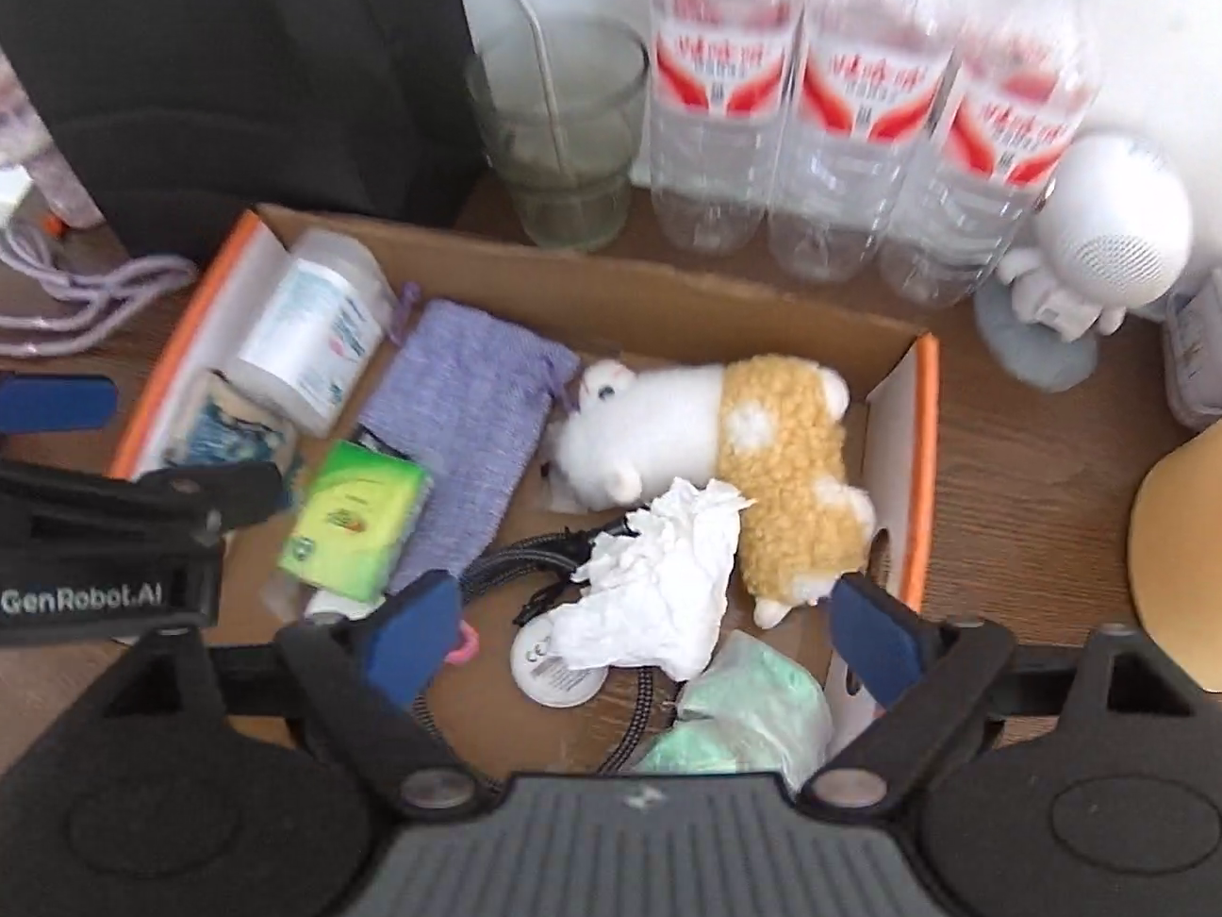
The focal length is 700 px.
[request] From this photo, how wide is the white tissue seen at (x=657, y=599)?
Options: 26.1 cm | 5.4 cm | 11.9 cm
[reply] 5.4 cm
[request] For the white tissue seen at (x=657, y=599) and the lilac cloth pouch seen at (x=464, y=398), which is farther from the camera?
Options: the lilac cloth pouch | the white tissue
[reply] the lilac cloth pouch
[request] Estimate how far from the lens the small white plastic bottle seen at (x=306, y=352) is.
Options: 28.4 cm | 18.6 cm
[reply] 28.4 cm
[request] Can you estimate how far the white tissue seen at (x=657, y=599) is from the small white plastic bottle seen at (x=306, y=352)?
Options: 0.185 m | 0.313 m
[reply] 0.185 m
